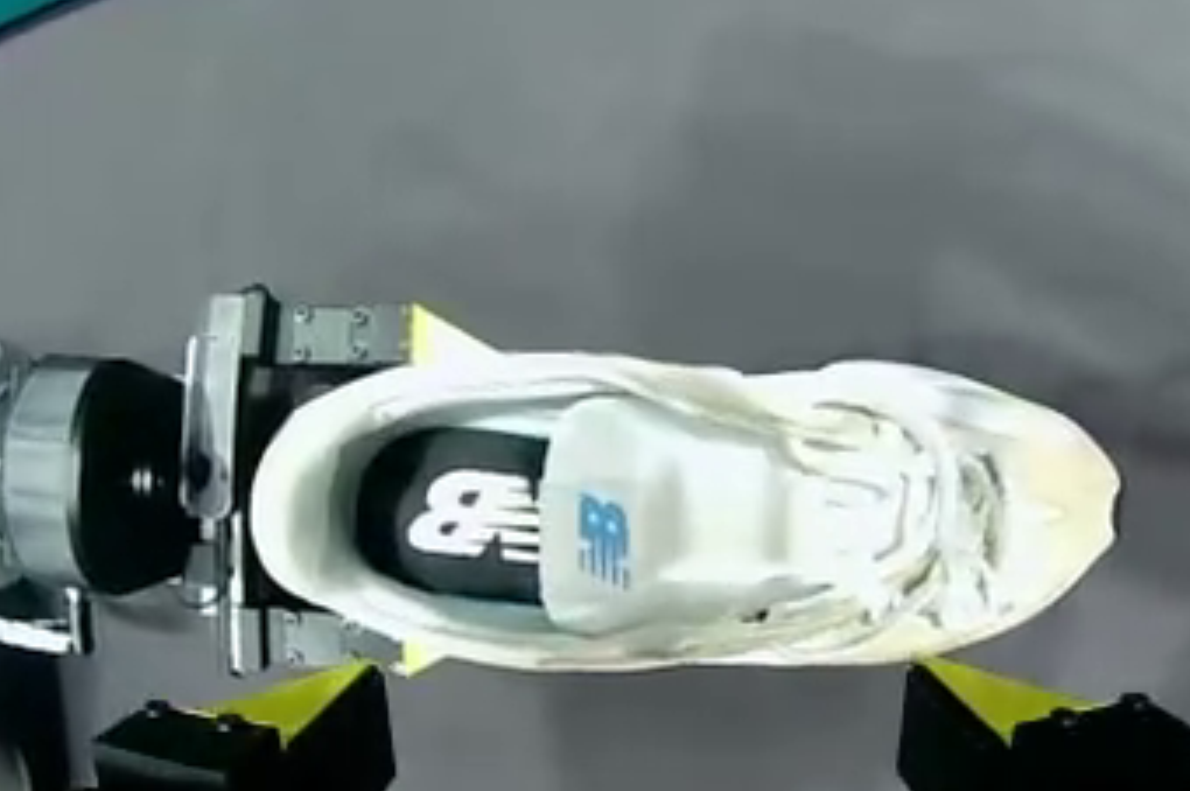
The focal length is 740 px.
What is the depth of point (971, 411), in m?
0.22
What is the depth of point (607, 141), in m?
0.28
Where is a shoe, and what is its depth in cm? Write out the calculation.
Position in the image: (701, 519)
Endpoints: (677, 666), (689, 369)
Size in pixels = sqrt((689 - 677)^2 + (666 - 369)^2) = 297 px
Physical size ≈ 8.1 cm
Distance from the camera = focal length * physical size / size in pixels = 740 * 8.1 / 297 = 20.2 cm
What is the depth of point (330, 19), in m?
0.28
